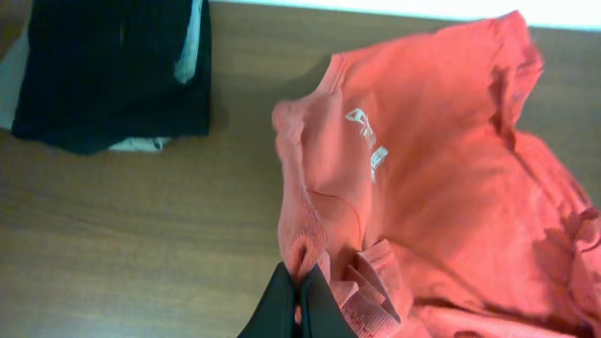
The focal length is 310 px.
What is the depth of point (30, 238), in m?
0.413
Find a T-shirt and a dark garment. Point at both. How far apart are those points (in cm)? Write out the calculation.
T-shirt: pixel (439, 215), depth ≈ 42.0 cm
Dark garment: pixel (105, 95), depth ≈ 42.8 cm
Gap across the image ≈ 49.7 cm
Depth gap = 42.8 − 42.0 = 0.8 cm
Straight-line distance = √(gap across the image² + depth gap²) = √(49.7² + 0.8²) = 49.7 cm
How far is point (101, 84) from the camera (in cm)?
43.2
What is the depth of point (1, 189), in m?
0.434
